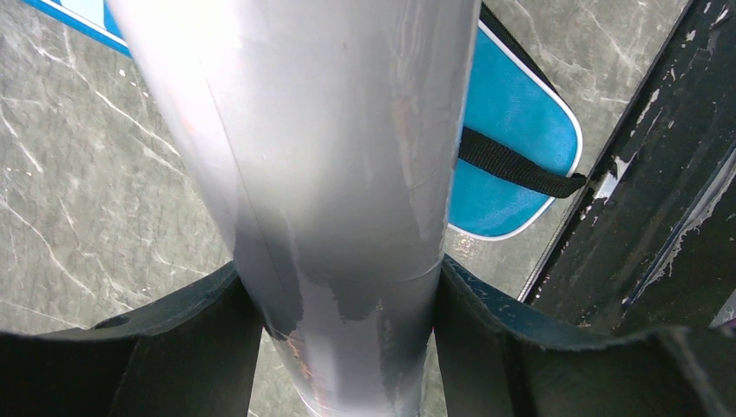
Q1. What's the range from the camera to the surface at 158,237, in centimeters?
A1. The surface at 158,237 sits about 28.5 cm away.

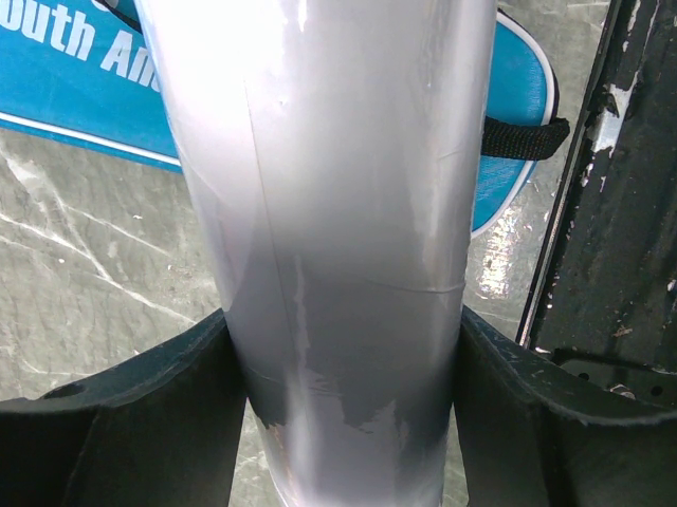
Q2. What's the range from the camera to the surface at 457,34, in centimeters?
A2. The surface at 457,34 sits about 7.0 cm away.

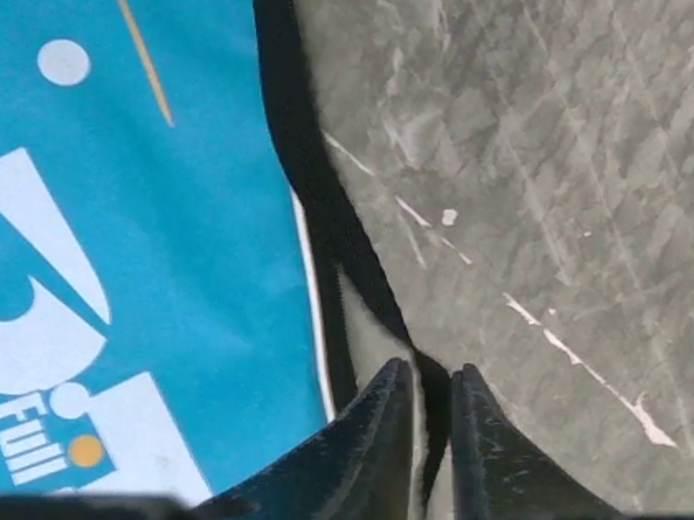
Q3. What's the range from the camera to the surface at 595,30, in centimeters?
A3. The surface at 595,30 sits about 28.7 cm away.

